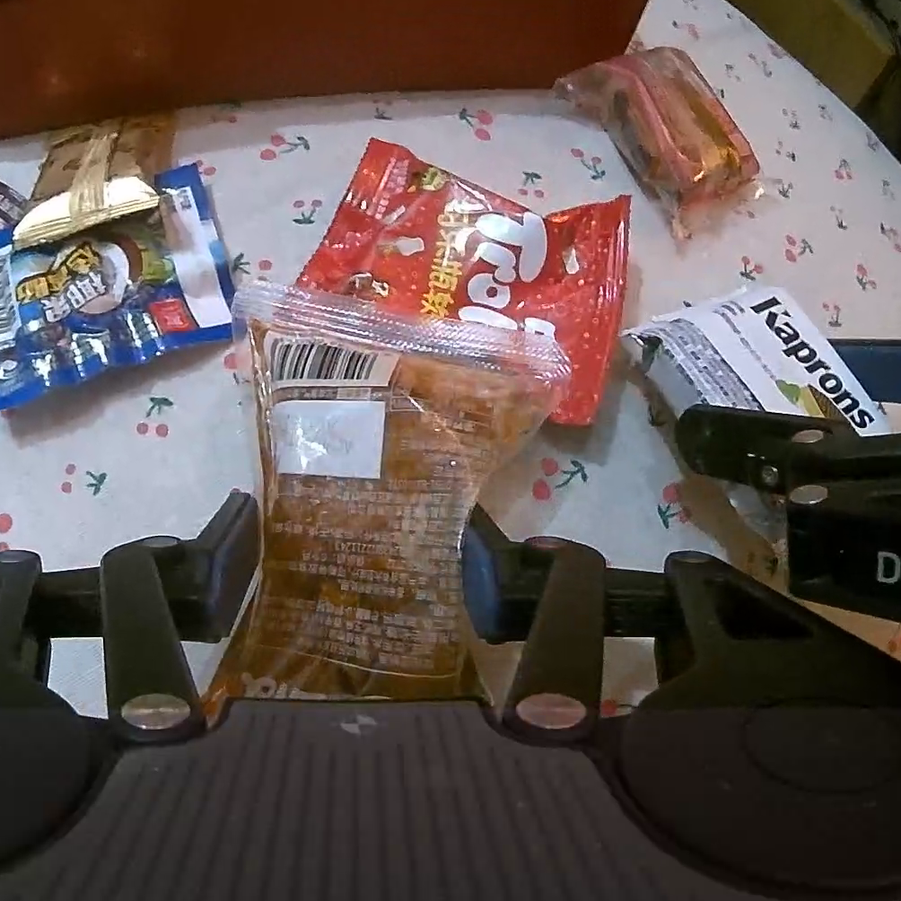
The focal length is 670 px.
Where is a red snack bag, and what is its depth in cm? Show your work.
Pixel: (421, 240)
Opposite edges: (350, 182), (619, 323)
Apparent span = √((619 − 350)² + (323 − 182)²) = 304 px
Real span ≈ 9.8 cm
Distance from the camera = focal length × real span / apparent span = 670 × 9.8 / 304 = 21.6 cm
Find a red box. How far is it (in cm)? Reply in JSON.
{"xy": [296, 22], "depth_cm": 21.8}
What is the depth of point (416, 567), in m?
0.13
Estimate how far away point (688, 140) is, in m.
0.23
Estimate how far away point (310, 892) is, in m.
0.04
